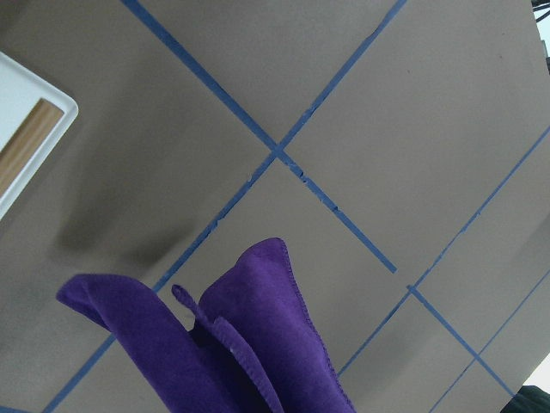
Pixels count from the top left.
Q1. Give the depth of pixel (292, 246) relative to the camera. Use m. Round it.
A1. 0.52m

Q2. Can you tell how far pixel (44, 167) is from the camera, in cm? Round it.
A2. 34cm

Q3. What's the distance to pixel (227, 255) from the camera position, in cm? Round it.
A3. 47cm

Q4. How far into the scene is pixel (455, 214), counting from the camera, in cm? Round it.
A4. 67cm

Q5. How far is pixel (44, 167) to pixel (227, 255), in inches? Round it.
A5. 8in

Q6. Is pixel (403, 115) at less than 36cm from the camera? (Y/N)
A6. N

